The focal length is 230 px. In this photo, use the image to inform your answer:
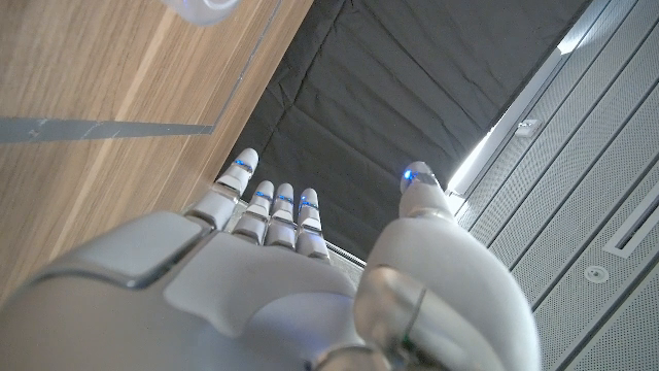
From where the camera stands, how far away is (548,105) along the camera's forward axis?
1658mm

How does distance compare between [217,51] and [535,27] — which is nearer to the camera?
[217,51]

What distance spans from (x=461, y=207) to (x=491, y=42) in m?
1.260

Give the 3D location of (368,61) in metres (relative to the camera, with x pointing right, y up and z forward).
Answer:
(0.155, 0.431, 0.821)

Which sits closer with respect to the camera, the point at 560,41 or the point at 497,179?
the point at 560,41

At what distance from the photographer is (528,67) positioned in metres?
0.930

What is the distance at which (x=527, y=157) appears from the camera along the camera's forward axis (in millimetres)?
1593

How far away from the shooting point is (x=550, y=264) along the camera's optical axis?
3.872 feet

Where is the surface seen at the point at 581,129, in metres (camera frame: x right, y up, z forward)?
(1.558, 0.346, 1.388)

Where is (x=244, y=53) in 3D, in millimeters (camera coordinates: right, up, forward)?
(-146, 231, 414)

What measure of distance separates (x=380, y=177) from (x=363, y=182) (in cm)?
7.5

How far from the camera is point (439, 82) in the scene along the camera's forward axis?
2.947 feet

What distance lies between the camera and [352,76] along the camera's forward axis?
82.6cm

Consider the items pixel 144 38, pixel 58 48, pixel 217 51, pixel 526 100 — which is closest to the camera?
pixel 58 48

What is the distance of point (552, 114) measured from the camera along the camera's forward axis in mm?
1591

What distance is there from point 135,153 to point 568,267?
168.8cm

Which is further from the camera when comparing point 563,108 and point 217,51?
point 563,108

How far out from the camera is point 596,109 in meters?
1.370

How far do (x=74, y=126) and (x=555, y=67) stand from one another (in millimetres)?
2680

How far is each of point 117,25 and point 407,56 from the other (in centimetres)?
88.6

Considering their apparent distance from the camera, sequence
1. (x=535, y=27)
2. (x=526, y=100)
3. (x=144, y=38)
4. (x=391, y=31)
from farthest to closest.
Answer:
(x=526, y=100) → (x=535, y=27) → (x=391, y=31) → (x=144, y=38)

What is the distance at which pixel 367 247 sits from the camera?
108.5 cm

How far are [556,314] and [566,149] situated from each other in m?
0.932
